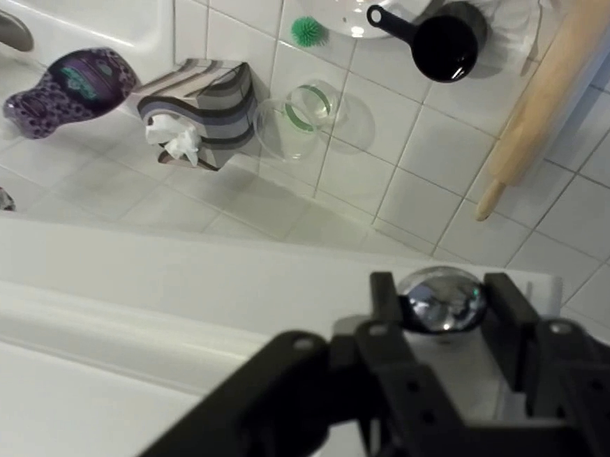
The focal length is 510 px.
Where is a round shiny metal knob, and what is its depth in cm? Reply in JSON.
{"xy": [443, 306], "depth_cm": 16.6}
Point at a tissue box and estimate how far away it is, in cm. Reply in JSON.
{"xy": [214, 101], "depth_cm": 71.3}
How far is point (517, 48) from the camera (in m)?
0.603
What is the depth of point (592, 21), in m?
0.513
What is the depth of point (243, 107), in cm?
77.3
